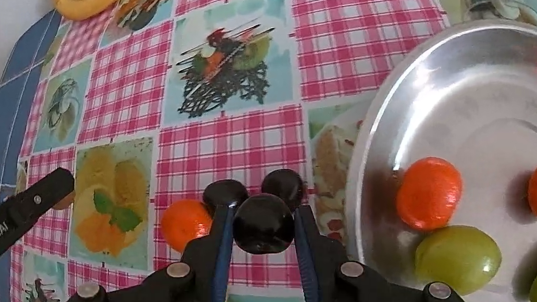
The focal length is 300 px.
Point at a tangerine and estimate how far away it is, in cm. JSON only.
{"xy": [185, 221], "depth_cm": 17.4}
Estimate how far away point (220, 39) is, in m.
0.249
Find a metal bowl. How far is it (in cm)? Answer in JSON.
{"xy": [495, 97], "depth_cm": 15.2}
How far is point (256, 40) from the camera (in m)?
0.236
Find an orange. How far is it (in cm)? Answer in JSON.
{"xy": [428, 195], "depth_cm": 12.7}
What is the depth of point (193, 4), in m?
0.276
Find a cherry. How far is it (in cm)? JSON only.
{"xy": [262, 225], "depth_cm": 11.8}
